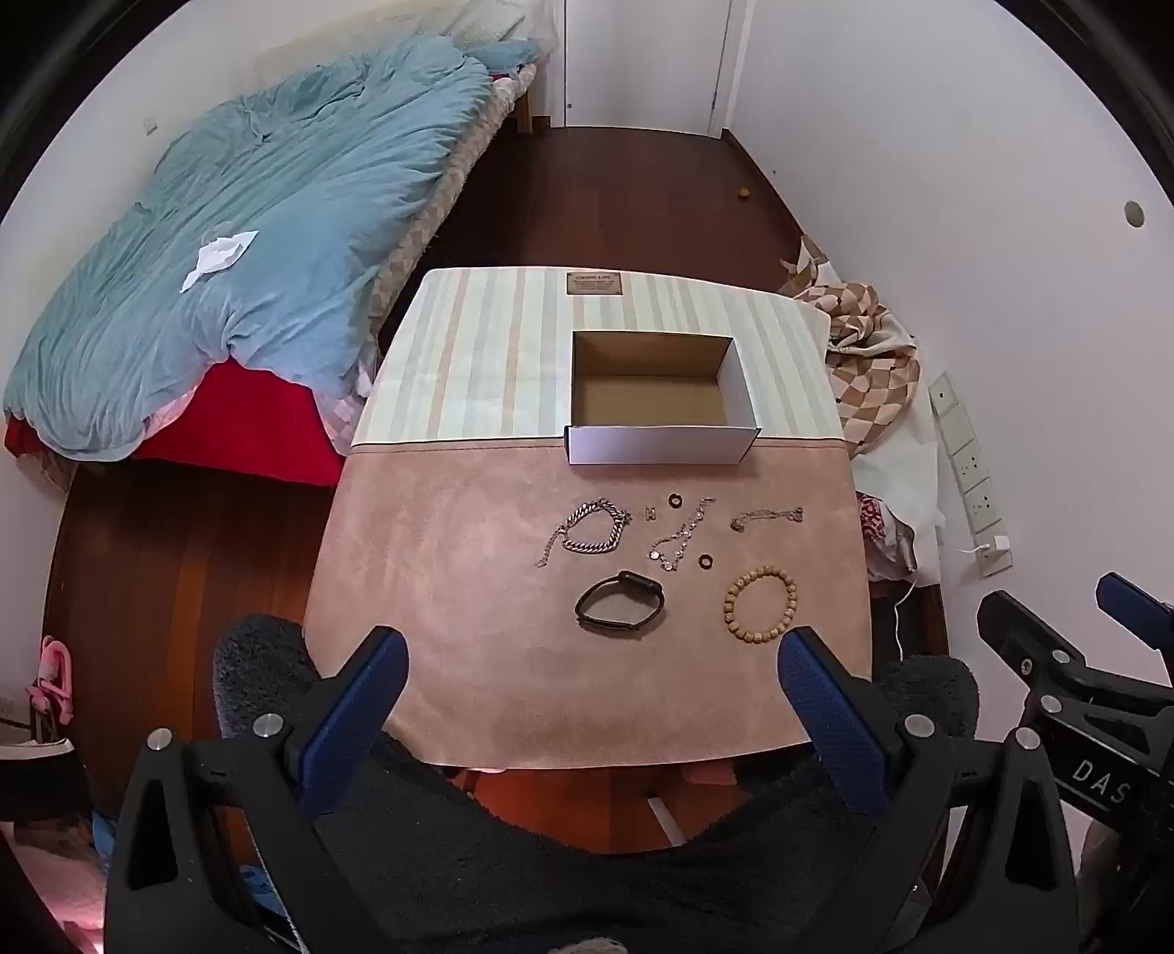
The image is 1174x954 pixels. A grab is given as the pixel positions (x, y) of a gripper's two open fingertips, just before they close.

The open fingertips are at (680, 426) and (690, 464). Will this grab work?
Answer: Yes

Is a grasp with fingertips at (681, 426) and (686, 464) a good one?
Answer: Yes

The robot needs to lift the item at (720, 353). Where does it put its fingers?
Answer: [[680, 468], [681, 422]]

